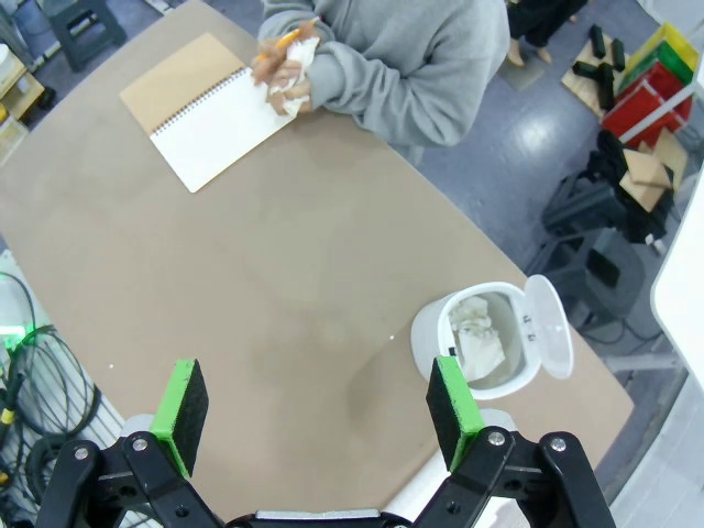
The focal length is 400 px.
> I want to know how far the surface at (248, 355) is from the camera.
21.3 inches.
> distance the surface at (121, 279) and the surface at (248, 355)
9.1 inches.
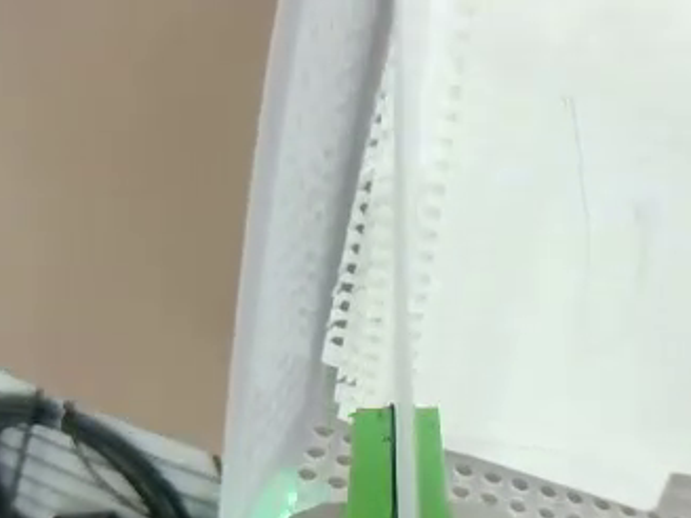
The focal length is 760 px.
> I want to know how far the surface at (340, 194) is from the camera.
10.5 inches.
> distance the surface at (156, 26) and the surface at (635, 144)
6.7 inches.
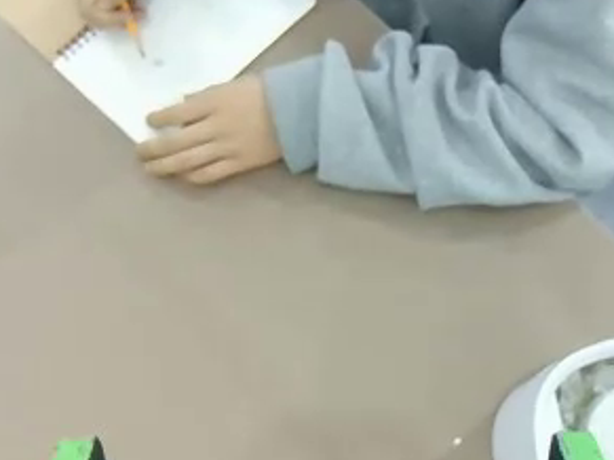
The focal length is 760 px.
> I want to know how far the surface at (477, 250) is from the camera.
24.2 inches.
> distance the surface at (7, 332) and the surface at (47, 32)
11.3 inches.
